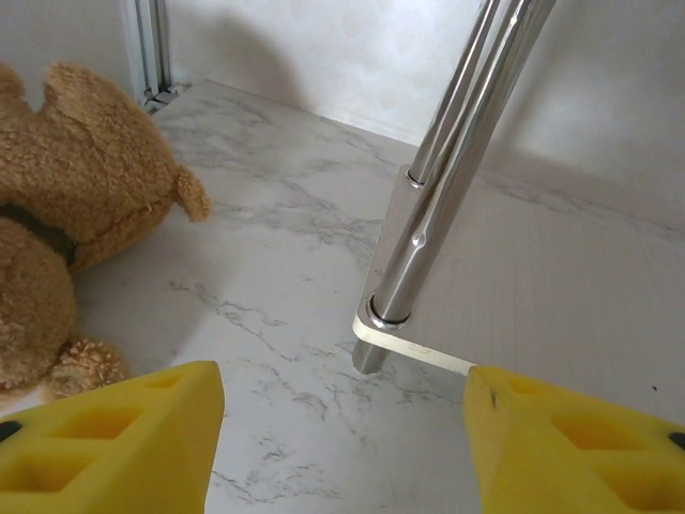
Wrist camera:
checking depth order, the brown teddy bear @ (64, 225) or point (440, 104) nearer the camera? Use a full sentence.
Weighing the brown teddy bear @ (64, 225) against point (440, 104) for camera distance, the nearer is the brown teddy bear @ (64, 225).
